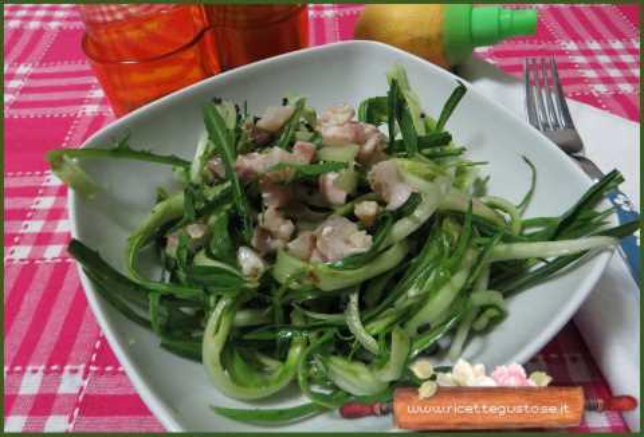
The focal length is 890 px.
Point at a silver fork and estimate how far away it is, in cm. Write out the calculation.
Location: (569, 141)
Opposite edges: (526, 60), (639, 280)
Size in the image = √((639 - 526)² + (280 - 60)²) = 247 px
True size ≈ 11.6 cm
Distance = focal length · true size / size in the image = 890 · 11.6 / 247 = 41.8 cm
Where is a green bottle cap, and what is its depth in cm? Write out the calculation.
Location: (482, 27)
Opposite edges: (444, 36), (535, 16)
Size in the image = √((535 - 444)² + (36 - 16)²) = 93 px
True size ≈ 4.7 cm
Distance = focal length · true size / size in the image = 890 · 4.7 / 93 = 45.0 cm
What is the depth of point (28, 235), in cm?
41.5
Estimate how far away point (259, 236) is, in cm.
32.9
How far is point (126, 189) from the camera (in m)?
0.368
